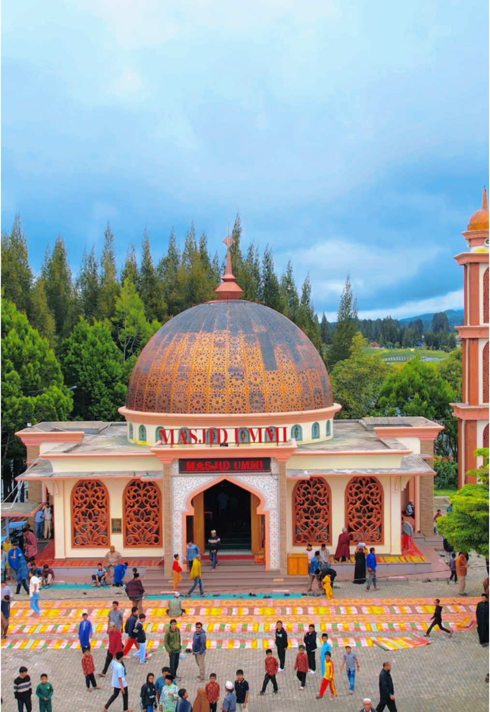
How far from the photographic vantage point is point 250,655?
63.8ft

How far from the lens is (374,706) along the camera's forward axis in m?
16.6

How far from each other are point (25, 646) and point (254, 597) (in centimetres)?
723

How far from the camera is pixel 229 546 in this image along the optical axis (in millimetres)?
27438

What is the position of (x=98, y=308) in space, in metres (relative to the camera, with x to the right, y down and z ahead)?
(-11.36, -3.68, 58.53)

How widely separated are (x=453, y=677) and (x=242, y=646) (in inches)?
215

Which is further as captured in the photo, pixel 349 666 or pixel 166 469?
pixel 166 469

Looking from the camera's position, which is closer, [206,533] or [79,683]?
[79,683]

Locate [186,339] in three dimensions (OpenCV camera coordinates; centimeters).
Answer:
(-234, -67, 3002)

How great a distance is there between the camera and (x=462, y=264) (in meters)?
36.5

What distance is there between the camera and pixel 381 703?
1550 cm

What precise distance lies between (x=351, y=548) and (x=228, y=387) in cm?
732

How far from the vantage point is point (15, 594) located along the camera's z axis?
24.3 metres

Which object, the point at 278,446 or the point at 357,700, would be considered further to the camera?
the point at 278,446

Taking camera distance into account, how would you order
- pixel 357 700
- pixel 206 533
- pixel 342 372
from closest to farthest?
pixel 357 700, pixel 206 533, pixel 342 372

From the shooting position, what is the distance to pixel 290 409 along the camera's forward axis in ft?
94.7

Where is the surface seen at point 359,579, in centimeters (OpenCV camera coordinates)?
(379, 738, 2491)

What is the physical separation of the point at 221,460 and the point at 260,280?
41.1 m

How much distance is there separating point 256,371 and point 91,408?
21.7 m

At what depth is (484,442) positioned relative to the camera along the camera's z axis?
3619 centimetres

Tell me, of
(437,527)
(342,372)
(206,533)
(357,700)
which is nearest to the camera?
(357,700)

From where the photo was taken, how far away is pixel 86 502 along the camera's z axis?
88.6 ft

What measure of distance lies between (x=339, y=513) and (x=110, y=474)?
820cm
